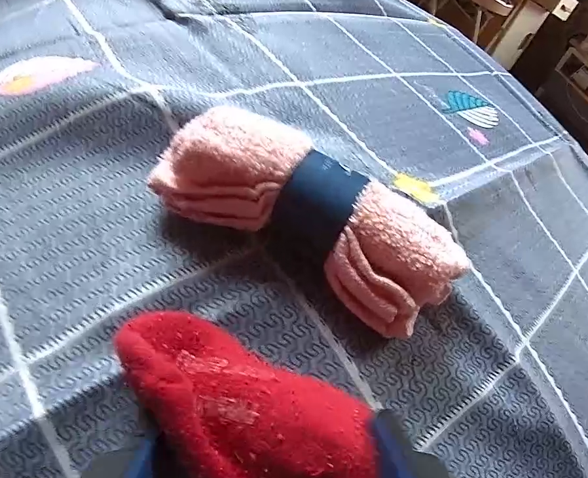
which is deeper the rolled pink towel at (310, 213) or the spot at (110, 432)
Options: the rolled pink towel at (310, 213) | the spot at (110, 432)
the rolled pink towel at (310, 213)

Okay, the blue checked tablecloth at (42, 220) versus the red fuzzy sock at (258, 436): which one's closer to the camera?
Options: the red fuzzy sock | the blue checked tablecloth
the red fuzzy sock

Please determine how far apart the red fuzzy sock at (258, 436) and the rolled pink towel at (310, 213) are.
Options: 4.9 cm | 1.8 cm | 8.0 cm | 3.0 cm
8.0 cm

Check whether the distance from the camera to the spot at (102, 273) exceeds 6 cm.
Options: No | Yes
Yes

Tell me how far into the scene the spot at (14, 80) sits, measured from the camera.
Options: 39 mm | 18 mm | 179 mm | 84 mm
179 mm

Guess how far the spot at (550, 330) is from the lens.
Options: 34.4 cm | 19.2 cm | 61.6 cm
19.2 cm

